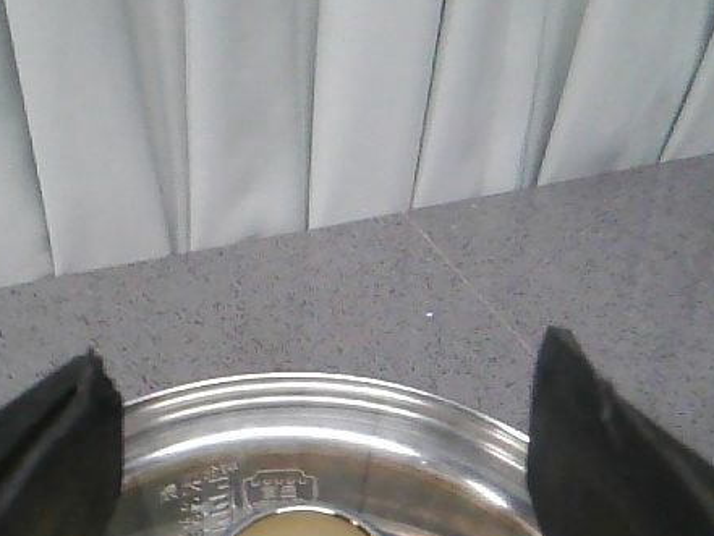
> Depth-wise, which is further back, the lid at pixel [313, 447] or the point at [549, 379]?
The lid at pixel [313, 447] is the more distant one.
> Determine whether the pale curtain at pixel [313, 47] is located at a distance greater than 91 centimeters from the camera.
Nope
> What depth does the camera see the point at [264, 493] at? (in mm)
288 millimeters, roughly.
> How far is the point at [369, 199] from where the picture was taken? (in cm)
I'd estimate 63 centimeters.
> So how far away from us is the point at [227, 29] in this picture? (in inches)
About 19 inches.
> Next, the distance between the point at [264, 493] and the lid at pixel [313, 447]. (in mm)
24 millimeters
